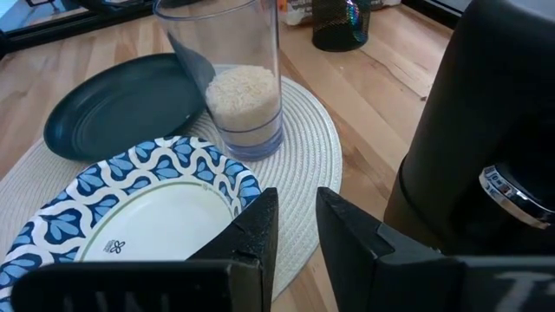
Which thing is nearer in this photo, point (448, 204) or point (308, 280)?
point (448, 204)

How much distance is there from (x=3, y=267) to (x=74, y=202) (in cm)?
5.9

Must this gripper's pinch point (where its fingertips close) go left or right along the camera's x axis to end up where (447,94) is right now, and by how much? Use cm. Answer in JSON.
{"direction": "right", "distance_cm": 6.0}

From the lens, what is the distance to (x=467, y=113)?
0.11 m

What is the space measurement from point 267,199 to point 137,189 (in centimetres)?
21.1

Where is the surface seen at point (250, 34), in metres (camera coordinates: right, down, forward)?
(-0.018, -0.079, 0.181)

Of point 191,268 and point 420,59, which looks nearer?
point 191,268

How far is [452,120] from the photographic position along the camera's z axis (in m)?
0.12

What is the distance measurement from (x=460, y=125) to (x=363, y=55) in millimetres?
301

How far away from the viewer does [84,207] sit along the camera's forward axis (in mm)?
236

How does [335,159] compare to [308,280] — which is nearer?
[308,280]

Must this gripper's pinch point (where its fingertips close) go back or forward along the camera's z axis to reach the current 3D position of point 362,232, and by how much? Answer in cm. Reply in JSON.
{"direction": "back", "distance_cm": 3.8}

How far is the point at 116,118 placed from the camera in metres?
0.35

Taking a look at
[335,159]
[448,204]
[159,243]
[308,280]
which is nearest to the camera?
[448,204]

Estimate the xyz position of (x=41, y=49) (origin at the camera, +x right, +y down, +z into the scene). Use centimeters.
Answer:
(-47.8, -21.4, 56.0)

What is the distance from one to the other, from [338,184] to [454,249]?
0.12 m

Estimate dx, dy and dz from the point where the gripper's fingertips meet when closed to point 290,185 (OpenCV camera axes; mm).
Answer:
(0, 8, 145)

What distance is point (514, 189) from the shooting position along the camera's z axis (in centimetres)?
9.7

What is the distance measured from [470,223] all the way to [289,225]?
13.2 cm

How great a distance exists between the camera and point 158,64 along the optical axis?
387 mm

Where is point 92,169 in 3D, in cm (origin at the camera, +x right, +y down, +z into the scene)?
(-16.1, 1.1, 24.1)

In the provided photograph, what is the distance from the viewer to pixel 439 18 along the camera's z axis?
41.0cm

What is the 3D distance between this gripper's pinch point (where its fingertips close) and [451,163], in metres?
0.07

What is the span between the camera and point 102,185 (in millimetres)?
245

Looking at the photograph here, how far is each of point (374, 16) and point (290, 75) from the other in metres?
0.20

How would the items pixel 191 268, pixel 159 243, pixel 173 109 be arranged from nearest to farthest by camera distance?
pixel 191 268 < pixel 159 243 < pixel 173 109

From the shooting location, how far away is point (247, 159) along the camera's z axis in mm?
277
